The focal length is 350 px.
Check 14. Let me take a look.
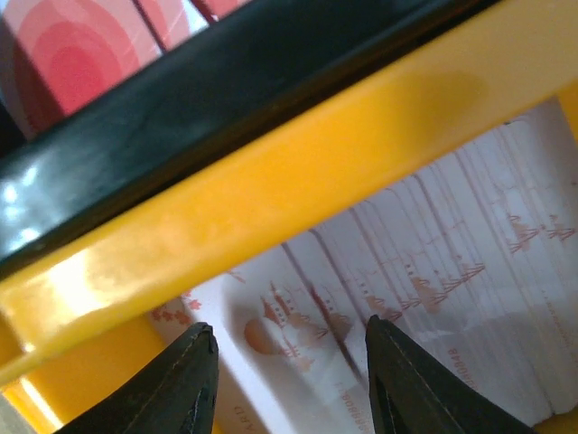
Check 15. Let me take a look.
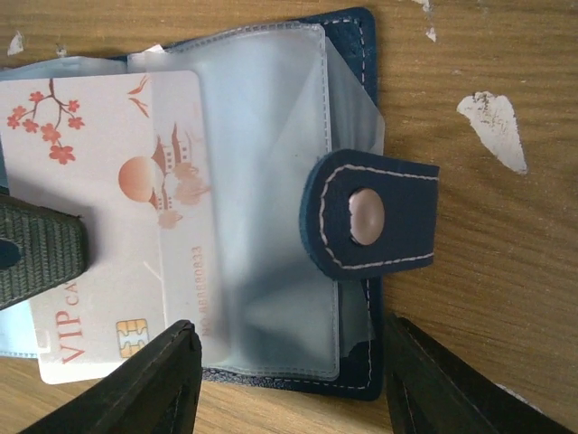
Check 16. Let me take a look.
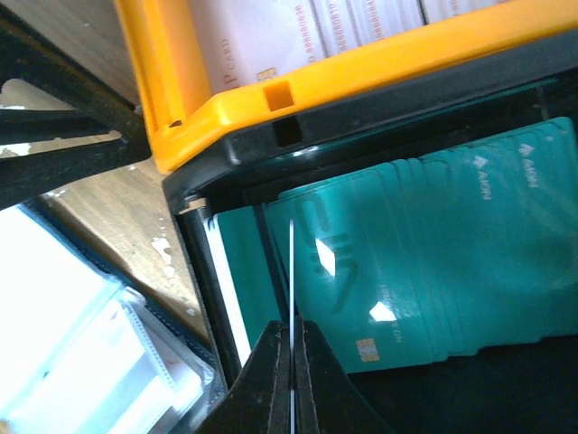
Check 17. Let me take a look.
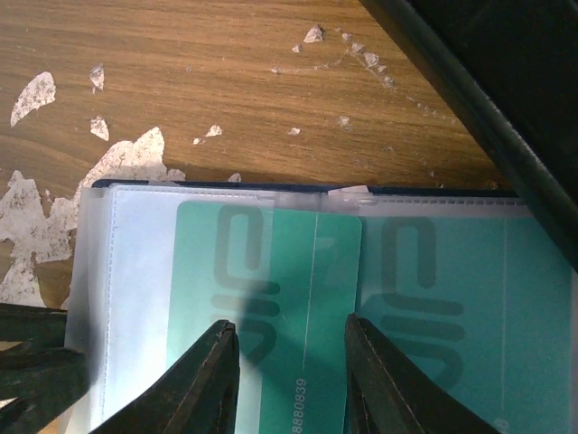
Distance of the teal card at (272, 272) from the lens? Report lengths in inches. Around 4 inches.
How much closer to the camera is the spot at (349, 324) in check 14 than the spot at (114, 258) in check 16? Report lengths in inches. 3 inches.
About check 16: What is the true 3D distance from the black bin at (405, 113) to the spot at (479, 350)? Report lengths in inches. Around 4 inches.
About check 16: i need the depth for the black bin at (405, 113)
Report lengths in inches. Around 4 inches.
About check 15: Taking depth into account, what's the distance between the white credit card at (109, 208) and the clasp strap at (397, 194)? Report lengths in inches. Around 3 inches.
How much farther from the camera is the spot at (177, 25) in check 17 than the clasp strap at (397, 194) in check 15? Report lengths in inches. 2 inches.
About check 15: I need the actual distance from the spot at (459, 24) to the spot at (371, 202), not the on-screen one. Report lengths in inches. Around 2 inches.
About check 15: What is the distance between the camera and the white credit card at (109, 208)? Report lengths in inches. Around 4 inches.
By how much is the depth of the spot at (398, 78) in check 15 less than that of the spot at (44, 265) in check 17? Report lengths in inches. 2 inches.
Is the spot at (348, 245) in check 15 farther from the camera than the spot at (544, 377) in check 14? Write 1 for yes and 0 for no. 0
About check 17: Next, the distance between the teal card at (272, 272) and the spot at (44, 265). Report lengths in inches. Around 4 inches.
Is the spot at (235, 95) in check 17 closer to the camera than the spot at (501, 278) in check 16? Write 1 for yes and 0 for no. 1
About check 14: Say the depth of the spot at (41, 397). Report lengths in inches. Around 3 inches.
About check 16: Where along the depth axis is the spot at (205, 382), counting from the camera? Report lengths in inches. Around 7 inches.
